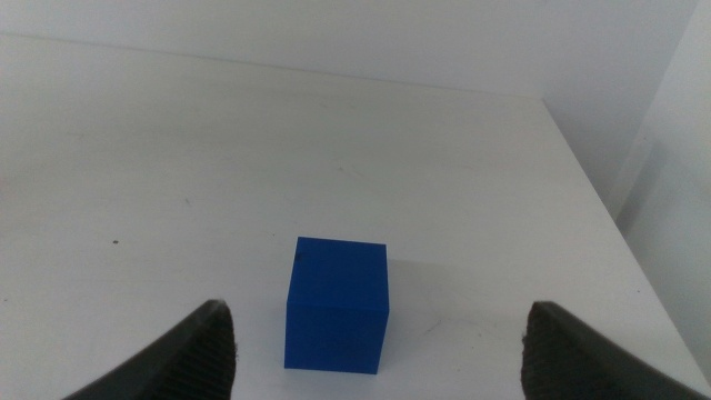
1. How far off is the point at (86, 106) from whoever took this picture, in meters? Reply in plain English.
The distance between the lens and the point at (86, 106) is 0.488m.
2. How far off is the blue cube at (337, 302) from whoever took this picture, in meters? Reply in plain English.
The distance between the lens and the blue cube at (337, 302) is 0.239m.
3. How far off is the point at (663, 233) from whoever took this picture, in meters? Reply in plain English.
The distance between the lens and the point at (663, 233) is 0.594m.
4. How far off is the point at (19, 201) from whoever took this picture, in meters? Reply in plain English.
The distance between the lens and the point at (19, 201) is 0.358m.
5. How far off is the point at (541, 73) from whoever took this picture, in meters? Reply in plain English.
The distance between the lens and the point at (541, 73) is 0.613m.
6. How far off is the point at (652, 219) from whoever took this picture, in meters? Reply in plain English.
The distance between the lens and the point at (652, 219) is 0.616m.
